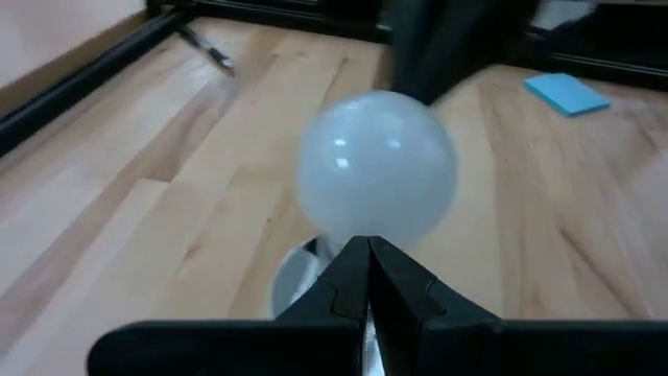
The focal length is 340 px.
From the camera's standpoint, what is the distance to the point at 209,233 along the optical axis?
249mm

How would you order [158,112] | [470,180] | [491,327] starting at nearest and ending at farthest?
[491,327] → [470,180] → [158,112]

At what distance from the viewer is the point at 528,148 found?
34.7cm

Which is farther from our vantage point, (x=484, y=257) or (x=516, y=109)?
(x=516, y=109)

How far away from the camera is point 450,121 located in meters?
0.369

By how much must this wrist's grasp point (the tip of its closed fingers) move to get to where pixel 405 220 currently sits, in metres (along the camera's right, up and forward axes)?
(0.015, 0.008, 0.013)

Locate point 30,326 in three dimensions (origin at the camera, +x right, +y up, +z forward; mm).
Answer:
(-179, -79, 196)

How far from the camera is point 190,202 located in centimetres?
26.7

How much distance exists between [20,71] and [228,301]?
37.3 centimetres

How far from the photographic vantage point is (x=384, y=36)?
0.481m

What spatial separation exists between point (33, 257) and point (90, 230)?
0.035m

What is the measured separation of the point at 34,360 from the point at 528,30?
0.304m

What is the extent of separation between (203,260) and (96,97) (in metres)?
0.247

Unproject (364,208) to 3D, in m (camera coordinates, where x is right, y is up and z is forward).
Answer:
(0.010, -0.006, 0.119)

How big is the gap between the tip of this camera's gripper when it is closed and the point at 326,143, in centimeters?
4.0

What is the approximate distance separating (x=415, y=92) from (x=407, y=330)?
10.3 centimetres

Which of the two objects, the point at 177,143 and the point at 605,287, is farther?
the point at 177,143

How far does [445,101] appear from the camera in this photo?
15.54 inches

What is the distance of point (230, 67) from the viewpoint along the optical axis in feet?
1.334

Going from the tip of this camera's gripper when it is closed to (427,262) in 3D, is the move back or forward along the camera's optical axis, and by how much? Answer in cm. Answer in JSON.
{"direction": "forward", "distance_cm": 13.6}

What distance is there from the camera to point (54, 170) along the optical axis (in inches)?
10.96

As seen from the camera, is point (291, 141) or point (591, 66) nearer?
point (291, 141)

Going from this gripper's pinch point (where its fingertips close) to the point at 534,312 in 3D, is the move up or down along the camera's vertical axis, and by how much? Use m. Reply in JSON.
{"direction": "down", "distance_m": 0.062}

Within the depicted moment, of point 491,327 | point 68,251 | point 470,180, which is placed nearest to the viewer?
point 491,327

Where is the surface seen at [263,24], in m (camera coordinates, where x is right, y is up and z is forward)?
(-0.110, 0.249, 0.504)

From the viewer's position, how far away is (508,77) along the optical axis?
1.471 ft

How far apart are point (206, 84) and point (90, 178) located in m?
0.164
